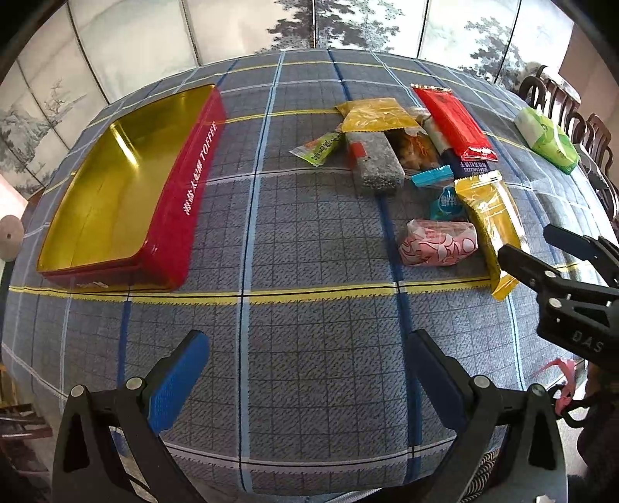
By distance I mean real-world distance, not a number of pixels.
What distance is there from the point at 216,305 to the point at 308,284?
0.208 ft

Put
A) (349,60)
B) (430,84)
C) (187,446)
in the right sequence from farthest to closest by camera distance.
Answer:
1. (349,60)
2. (430,84)
3. (187,446)

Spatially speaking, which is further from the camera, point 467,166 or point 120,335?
point 467,166

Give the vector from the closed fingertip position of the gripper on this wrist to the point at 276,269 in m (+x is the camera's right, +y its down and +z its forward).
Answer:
(-0.021, -0.031, 0.028)

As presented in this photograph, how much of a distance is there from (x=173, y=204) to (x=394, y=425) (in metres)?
0.195

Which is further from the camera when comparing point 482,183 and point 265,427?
point 482,183

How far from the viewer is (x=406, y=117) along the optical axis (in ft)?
0.598

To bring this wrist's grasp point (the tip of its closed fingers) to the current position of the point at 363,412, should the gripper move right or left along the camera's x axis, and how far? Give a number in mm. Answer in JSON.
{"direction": "right", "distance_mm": 31}

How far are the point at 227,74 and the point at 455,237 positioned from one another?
1.513ft

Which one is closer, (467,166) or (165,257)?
(165,257)

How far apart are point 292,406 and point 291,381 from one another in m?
0.016

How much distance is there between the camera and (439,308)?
0.140m

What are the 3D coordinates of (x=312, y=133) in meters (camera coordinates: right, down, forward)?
(0.004, -0.134, 0.221)

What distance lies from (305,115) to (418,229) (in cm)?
19.6

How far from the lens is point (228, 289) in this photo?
0.153 metres

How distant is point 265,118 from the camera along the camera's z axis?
0.782 feet

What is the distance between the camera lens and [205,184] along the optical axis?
0.194 metres

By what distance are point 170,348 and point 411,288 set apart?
16.8 centimetres

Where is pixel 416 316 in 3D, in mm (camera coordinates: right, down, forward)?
(69, 34, 139)

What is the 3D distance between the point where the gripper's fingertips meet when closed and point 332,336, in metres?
0.018

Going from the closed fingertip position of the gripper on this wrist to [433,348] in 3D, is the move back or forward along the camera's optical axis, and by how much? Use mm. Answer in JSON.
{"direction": "back", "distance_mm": 48}

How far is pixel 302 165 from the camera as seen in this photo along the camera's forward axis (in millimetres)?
198

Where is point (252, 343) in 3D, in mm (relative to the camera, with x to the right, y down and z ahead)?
(-34, 49, 138)

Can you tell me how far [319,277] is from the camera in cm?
15.4

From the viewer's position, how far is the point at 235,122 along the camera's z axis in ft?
0.784

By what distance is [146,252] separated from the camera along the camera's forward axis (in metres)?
0.114

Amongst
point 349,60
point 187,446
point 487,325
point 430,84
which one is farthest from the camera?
point 349,60
